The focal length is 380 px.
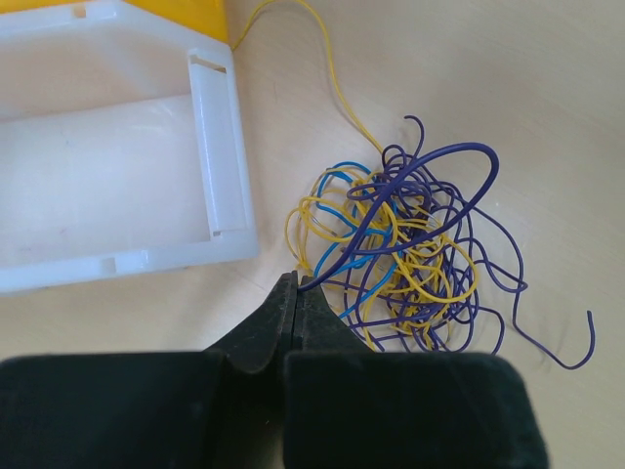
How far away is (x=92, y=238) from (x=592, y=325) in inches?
12.45

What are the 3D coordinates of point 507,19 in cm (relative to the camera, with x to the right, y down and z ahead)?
(12.6, -14.4, 24.7)

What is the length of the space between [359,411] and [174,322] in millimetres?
228

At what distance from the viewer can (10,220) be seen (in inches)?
9.14

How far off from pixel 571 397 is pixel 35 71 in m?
0.365

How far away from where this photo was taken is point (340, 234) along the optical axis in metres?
0.240

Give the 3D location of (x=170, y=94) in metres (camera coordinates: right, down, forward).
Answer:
(-0.091, -0.091, 0.237)

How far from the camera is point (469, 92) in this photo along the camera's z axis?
0.245 metres

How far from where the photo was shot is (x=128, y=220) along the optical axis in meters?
0.236

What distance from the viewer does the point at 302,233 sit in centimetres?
24.0

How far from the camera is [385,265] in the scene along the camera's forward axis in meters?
0.233

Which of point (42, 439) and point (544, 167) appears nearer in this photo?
point (42, 439)

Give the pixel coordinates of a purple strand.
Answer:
[467,148]

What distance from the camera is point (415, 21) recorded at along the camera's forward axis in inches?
9.71

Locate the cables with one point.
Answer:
(410,254)

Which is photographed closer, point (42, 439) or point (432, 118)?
point (42, 439)

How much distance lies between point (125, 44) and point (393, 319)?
8.26 inches

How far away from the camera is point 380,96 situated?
0.244 meters

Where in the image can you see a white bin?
(220, 147)

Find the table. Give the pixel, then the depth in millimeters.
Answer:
[547,78], 245 millimeters
